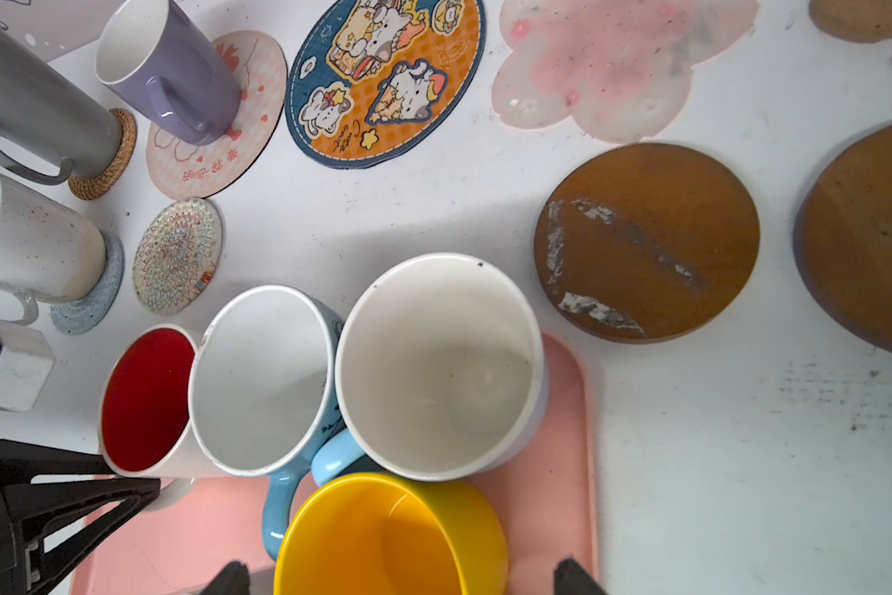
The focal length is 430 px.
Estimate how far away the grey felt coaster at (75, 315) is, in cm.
42.2
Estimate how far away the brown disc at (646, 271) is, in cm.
23.6
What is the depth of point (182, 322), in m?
0.38
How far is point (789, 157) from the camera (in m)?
0.23
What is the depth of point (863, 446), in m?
0.19
